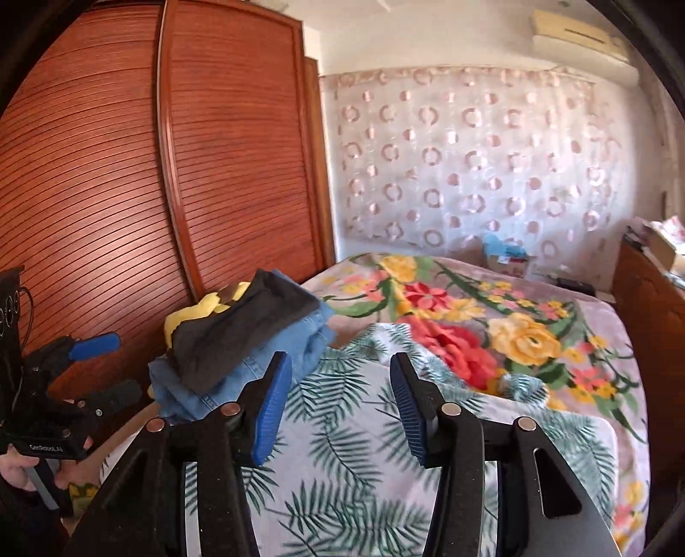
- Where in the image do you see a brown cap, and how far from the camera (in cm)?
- I don't see any brown cap in this image.
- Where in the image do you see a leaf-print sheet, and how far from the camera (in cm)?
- (343,471), 24.5 cm
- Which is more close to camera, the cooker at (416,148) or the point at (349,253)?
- I'd need a view that shows the cooker, and this one doesn't.
